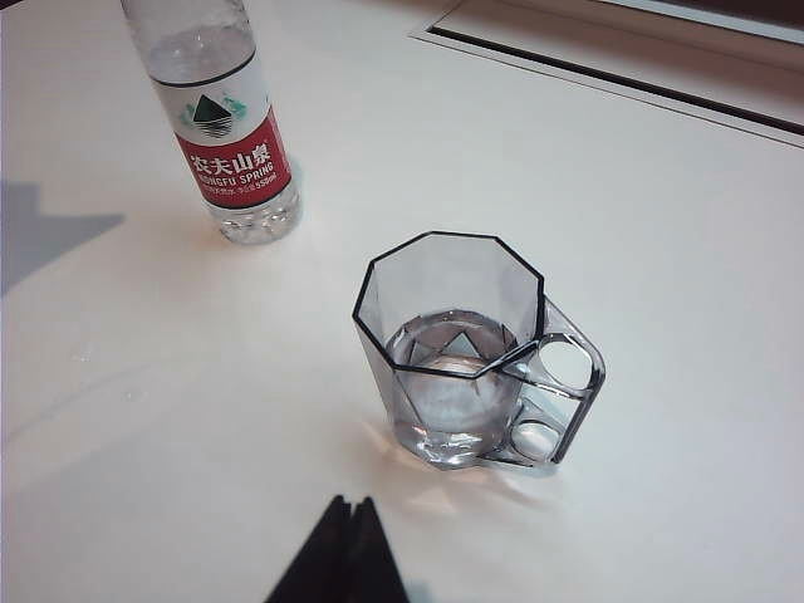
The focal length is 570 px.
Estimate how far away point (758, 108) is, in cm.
47.4
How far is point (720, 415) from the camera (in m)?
0.306
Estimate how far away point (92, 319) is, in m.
0.376
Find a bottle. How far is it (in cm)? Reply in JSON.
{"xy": [196, 49], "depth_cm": 29.7}
